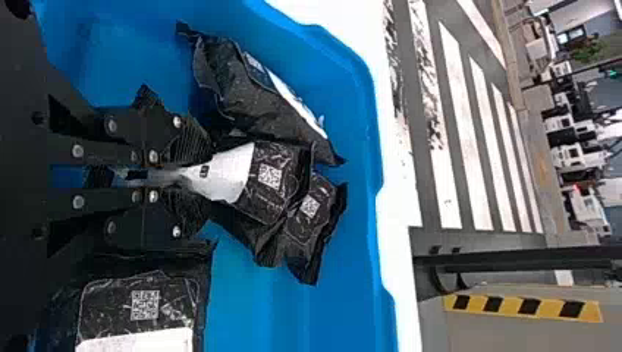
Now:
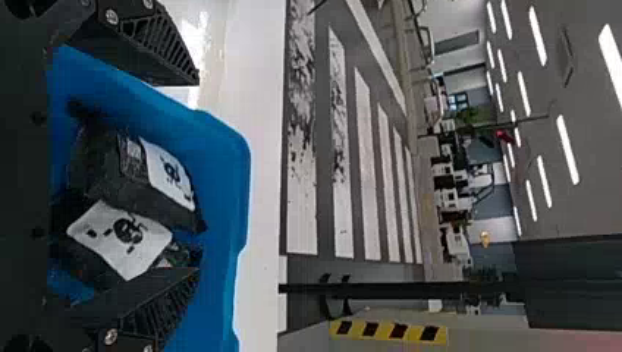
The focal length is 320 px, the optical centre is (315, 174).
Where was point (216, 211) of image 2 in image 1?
[344, 148]
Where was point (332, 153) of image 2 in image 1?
[425, 118]
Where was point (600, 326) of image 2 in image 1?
out of view
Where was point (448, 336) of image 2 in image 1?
[599, 312]
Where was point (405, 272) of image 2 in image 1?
[523, 242]
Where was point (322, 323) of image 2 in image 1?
[435, 297]
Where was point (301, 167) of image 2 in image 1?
[395, 136]
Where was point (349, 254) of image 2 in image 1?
[457, 225]
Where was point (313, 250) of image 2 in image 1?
[417, 222]
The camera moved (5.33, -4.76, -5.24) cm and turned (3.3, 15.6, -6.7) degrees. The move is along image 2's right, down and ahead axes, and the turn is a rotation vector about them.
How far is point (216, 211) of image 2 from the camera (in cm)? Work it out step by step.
Match in image 1: (344, 148)
Lens distortion: small
With the camera's turn undone = (344, 148) rotated by (-3.3, -15.6, 6.7) degrees = (258, 165)
Parallax in y = 165 - 211 = -46 px
Pixels from centre = 165 - 174 = -9 px
Depth = (focal length * move down - pixels from centre * move ahead) / parallax = (320 * (-4.76) - (-9) * (-5.24)) / (-46) = (-1523.2 - 47.16) / (-46) = -1570.36 / (-46) = 34.1 cm
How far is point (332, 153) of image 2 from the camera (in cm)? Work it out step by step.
Match in image 1: (425, 118)
Lens distortion: small
With the camera's turn undone = (425, 118) rotated by (-3.3, -15.6, 6.7) degrees = (338, 147)
Parallax in x = 338 - 332 = 6 px, too small to triangulate
Estimated depth: about 277.3 cm
